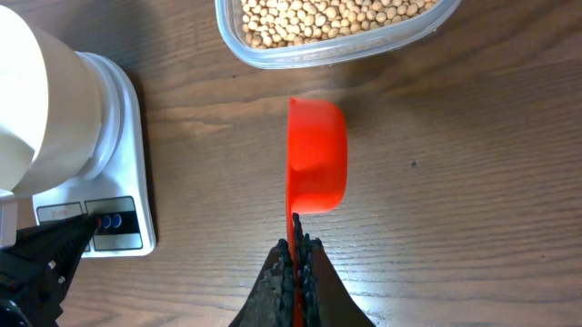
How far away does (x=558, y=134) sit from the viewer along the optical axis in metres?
0.206

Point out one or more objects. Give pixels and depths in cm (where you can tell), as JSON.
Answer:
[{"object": "bowl", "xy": [22, 100], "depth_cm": 30.3}, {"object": "clear tub", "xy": [272, 55]}, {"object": "scale", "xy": [136, 144], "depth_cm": 29.6}, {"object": "red scoop", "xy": [316, 155]}]

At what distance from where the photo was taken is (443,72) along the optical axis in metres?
0.229

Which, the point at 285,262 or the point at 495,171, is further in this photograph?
the point at 495,171

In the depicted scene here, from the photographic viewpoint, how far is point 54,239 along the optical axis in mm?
257

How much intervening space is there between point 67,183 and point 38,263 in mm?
100

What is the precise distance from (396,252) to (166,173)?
0.231m

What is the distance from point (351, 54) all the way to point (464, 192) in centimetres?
13.6

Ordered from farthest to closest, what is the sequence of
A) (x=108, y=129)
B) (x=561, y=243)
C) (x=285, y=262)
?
(x=108, y=129)
(x=561, y=243)
(x=285, y=262)

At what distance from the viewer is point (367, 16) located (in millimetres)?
196

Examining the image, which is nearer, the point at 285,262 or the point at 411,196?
the point at 285,262

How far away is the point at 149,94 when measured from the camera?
1.028 ft

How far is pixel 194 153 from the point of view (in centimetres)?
29.5

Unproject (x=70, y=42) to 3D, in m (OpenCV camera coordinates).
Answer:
(-0.261, -0.144, 0.350)

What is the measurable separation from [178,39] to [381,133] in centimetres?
22.4

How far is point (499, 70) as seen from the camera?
21.8 centimetres

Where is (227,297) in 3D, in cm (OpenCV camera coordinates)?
(-5.8, 13.0, 28.2)

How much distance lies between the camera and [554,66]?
0.208 m
